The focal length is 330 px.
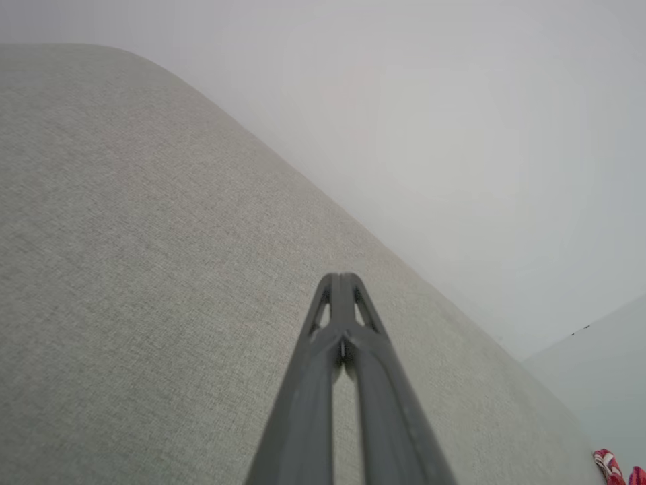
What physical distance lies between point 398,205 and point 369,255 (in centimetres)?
26.3

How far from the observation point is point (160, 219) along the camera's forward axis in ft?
0.806

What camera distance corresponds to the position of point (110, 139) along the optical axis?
0.891ft

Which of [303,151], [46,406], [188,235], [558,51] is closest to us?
[46,406]

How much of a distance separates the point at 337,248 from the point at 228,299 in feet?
0.530

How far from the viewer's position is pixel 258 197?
13.45 inches

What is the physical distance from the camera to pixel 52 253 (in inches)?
7.40

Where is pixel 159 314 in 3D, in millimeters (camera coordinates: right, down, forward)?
(-97, 43, 203)

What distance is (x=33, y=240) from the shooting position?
18.5 cm

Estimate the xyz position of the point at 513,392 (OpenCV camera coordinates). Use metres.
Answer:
(0.246, 0.195, 0.416)

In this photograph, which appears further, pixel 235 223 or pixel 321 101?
pixel 321 101

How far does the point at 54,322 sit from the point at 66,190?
9.1 cm

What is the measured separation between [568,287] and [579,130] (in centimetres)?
36.0

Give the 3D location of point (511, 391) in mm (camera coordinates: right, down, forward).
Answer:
(243, 193, 416)

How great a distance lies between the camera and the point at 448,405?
307 mm

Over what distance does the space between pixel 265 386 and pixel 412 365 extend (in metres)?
0.155

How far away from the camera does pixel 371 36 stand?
1.600ft

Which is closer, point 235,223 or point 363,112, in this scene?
point 235,223

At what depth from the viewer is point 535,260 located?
665 mm

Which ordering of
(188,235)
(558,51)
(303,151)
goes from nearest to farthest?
(188,235), (558,51), (303,151)

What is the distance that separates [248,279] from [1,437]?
152 mm

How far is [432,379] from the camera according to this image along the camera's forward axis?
31.8 centimetres

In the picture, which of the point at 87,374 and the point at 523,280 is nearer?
the point at 87,374
